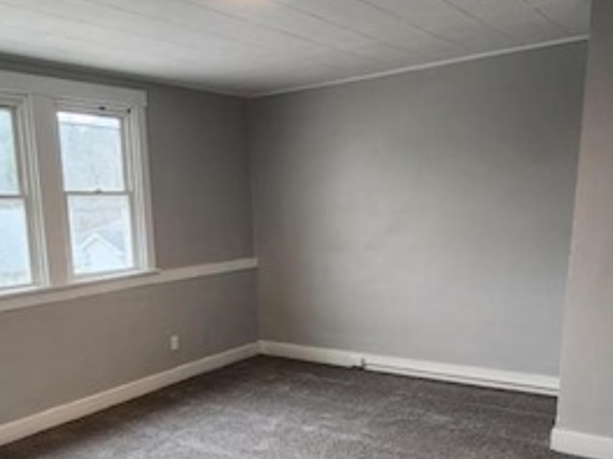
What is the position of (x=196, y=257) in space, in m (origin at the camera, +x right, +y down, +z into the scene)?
(-0.96, 0.27, 5.25)

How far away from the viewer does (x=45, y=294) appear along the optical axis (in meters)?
3.96

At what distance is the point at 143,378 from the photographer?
466 centimetres

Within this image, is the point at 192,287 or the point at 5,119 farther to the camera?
the point at 192,287

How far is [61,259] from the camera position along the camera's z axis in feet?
13.5

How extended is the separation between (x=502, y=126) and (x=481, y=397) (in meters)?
1.93

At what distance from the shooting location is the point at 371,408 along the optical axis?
13.9 ft

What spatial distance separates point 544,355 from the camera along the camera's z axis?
453cm

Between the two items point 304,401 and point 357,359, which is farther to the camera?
point 357,359

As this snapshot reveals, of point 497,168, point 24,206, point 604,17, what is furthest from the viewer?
point 497,168

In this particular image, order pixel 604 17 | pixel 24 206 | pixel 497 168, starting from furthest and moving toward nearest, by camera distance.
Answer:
pixel 497 168 → pixel 24 206 → pixel 604 17

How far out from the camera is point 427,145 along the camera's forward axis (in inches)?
195

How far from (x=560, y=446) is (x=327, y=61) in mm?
2910

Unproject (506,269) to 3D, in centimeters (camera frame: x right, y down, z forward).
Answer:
(145, 34, 469)

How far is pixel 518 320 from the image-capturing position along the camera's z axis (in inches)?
183

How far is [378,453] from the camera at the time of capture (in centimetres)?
345

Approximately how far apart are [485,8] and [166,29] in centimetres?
167

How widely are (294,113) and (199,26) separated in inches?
84.2

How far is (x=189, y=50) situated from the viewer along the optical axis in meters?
3.98

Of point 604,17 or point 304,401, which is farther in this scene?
point 304,401

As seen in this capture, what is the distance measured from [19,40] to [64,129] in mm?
840

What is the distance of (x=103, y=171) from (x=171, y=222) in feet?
2.29

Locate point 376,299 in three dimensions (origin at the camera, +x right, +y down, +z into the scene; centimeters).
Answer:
(57, 64, 526)
